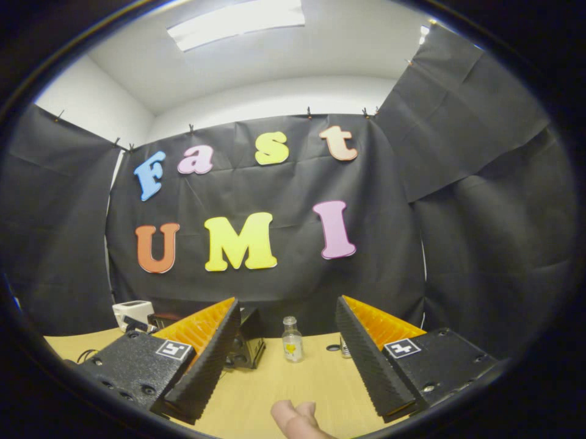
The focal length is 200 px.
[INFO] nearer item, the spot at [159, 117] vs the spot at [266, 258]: The spot at [266, 258]
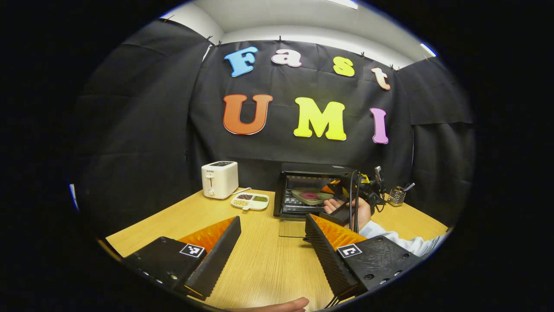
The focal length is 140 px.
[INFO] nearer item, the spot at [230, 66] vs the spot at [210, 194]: The spot at [210, 194]
